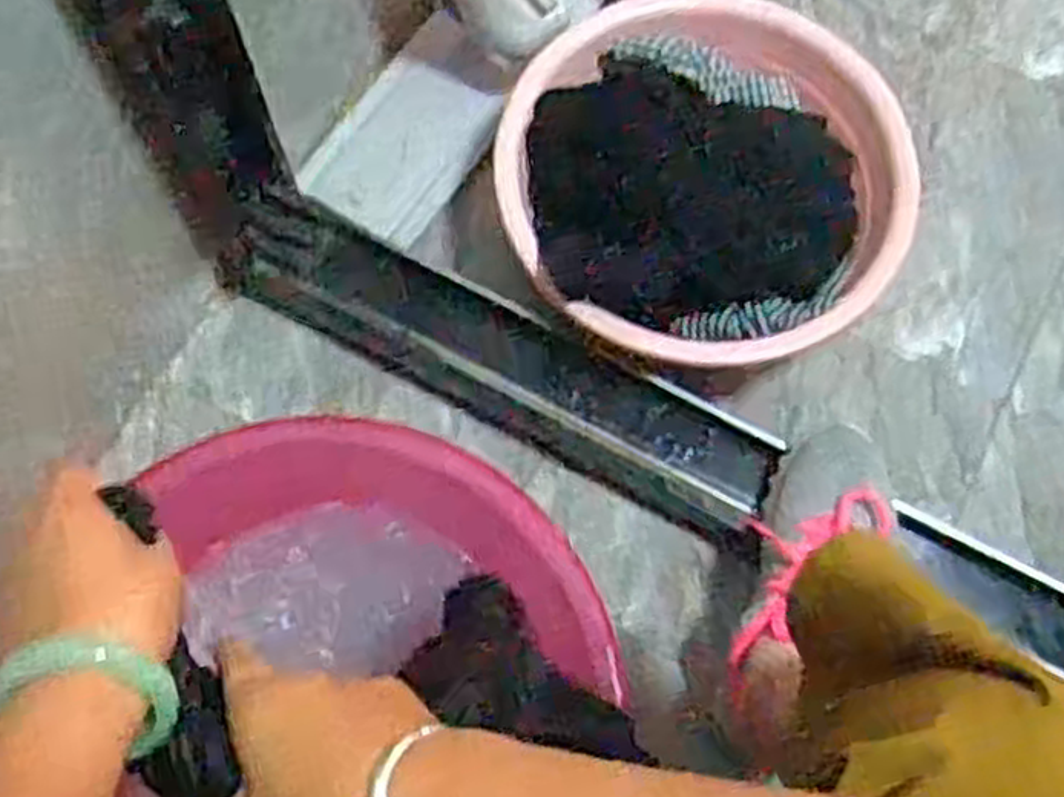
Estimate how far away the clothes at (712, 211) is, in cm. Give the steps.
Opposite edges: (528, 192), (856, 194)
Real size ≈ 25.1 cm
Size in pixels = √((856 - 528)² + (194 - 192)²) = 328 px
Focal length ≈ 1120 px
Depth = focal length × real size / size in pixels = 1120 × 25.1 / 328 = 85.7 cm
